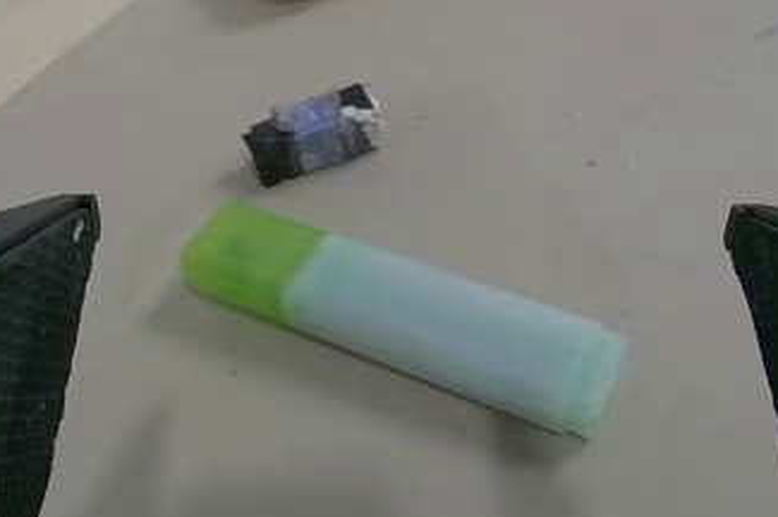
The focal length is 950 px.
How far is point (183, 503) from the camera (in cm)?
18.4
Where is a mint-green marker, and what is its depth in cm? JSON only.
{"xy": [513, 355], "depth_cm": 18.6}
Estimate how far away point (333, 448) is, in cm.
18.6
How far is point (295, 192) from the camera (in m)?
0.246
